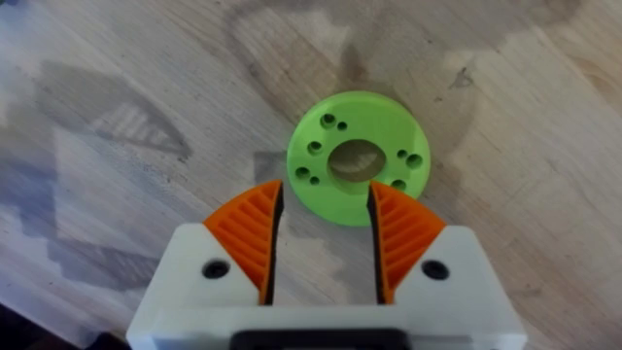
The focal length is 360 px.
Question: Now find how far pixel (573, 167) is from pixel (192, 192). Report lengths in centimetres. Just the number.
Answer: 25.9

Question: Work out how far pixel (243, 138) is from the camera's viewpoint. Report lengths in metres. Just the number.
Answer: 0.240

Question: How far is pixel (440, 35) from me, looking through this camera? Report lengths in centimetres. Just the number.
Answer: 20.4

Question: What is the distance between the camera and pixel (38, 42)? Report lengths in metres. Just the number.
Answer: 0.224

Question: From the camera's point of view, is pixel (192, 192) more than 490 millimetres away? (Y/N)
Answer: N

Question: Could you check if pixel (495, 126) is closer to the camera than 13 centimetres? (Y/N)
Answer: N

